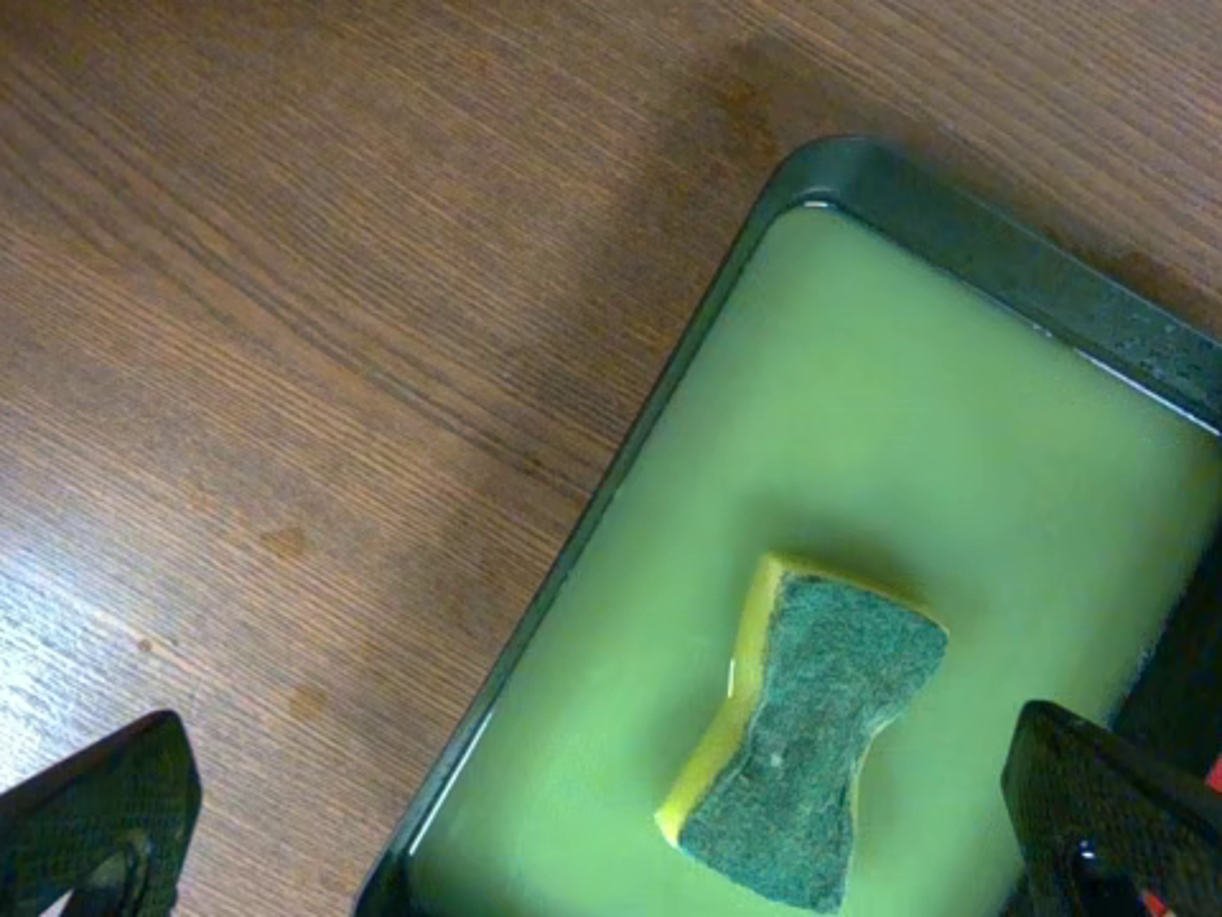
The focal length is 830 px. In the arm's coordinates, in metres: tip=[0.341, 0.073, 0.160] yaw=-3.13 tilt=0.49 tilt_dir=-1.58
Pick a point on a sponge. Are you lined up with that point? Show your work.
Sponge: at (813, 739)
Going straight down, the gripper lands at: (597, 587)
Error right in the image ≈ 0.064 m
Error up in the image ≈ -0.041 m
Image right, in the arm's axes = (cos(yaw), sin(yaw)) = (cos(-3.13), sin(-3.13)) = (-1.000, -0.012)
Image up, in the arm's axes = (-sin(yaw), cos(yaw)) = (0.012, -1.000)
Move = error right · image right + error up · image up = 0.064 · (-1.000, -0.012) + (-0.041) · (0.012, -1.000) = (-0.064, 0.040) m
New position = tip + move = (0.341, 0.073) + (-0.064, 0.040) = (0.277, 0.113) m
Length of the move = √((-0.064)² + 0.040²) = 0.075 m
Lined up (within 0.02 m)? 0.075 ≥ 0.02, so no
